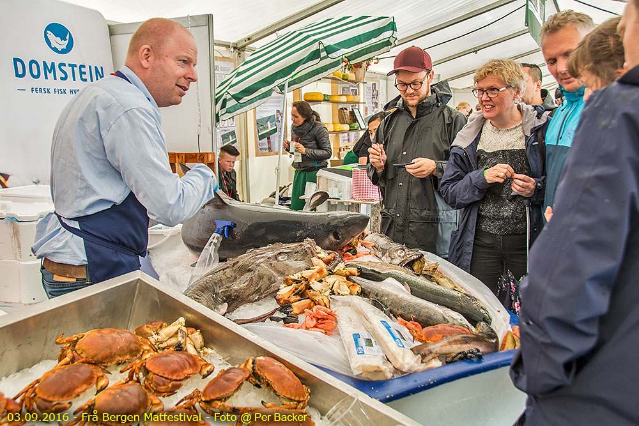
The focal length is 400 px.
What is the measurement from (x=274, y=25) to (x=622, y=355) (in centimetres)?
662

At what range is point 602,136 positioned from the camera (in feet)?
2.30

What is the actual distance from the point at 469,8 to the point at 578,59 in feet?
23.6

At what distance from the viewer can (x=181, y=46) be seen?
1.79 metres

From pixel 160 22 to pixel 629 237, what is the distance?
6.18 feet

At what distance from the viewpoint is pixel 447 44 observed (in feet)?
30.9

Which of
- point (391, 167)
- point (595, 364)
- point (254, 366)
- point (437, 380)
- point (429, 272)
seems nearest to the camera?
point (595, 364)

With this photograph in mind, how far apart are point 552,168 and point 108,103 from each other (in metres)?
2.13

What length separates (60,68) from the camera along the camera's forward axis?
11.4 feet

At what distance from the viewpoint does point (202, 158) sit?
3.88 metres

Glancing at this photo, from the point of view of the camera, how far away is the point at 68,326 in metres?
1.18

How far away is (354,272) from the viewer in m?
1.92

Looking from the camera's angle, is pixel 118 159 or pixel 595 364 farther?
pixel 118 159

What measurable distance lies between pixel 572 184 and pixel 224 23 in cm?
631

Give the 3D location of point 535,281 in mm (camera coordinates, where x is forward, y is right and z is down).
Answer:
(775, 420, 134)

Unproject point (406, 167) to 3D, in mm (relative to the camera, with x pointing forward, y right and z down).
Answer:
(2842, 623, -329)

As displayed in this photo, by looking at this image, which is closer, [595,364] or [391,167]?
[595,364]

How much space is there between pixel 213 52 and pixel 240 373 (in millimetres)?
3415

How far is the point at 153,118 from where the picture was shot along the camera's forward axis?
5.41ft

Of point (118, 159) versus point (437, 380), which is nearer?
point (437, 380)

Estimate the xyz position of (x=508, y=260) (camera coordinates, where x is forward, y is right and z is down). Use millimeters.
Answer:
(2486, 1184, 299)

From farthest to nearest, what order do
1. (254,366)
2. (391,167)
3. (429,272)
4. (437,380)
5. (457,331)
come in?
(391,167)
(429,272)
(457,331)
(437,380)
(254,366)

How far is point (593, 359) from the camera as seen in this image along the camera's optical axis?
29.8 inches
